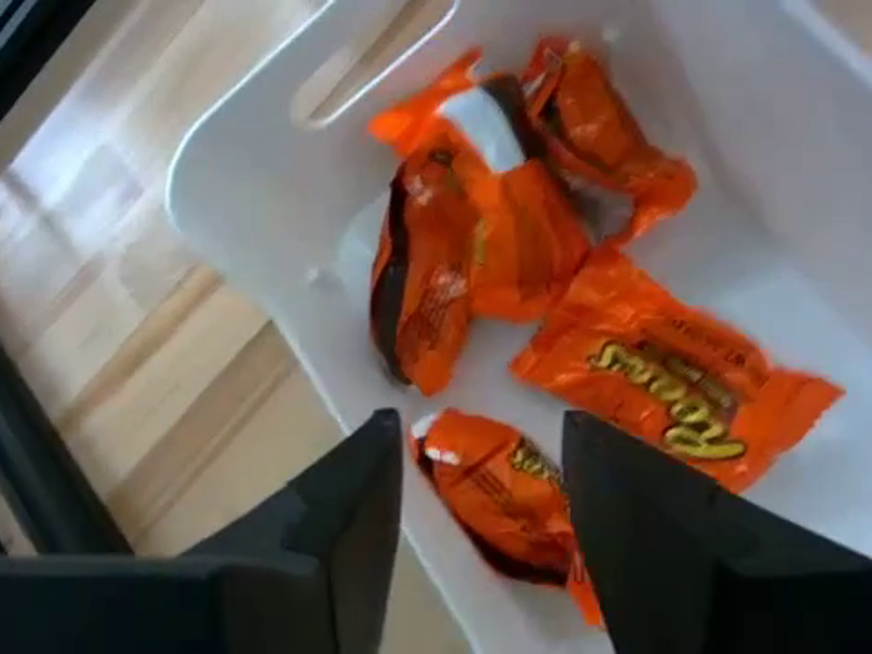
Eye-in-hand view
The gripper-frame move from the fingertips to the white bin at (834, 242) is 98 millimeters to the right, 25 millimeters up and 58 millimeters forward.
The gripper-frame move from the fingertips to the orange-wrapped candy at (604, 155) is 43 millimeters to the right, 45 millimeters up and 91 millimeters forward.
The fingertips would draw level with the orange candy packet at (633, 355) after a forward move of 53 millimeters.
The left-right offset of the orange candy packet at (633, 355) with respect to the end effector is 45 millimeters to the right.
